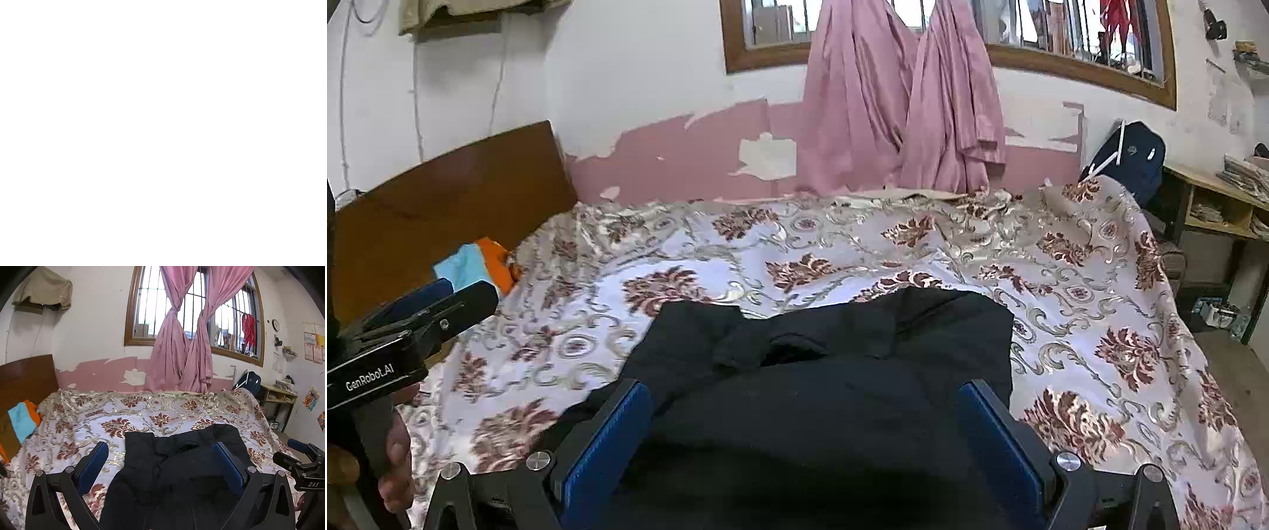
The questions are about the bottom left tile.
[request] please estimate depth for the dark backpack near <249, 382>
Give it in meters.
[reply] 1.10
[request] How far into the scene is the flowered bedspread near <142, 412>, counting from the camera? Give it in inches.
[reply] 30
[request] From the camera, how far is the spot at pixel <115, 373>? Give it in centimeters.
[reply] 116
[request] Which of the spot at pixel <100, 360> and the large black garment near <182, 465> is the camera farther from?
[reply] spot at pixel <100, 360>
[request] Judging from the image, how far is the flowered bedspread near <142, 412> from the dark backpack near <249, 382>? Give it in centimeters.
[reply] 117
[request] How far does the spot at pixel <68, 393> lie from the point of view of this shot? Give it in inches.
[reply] 37
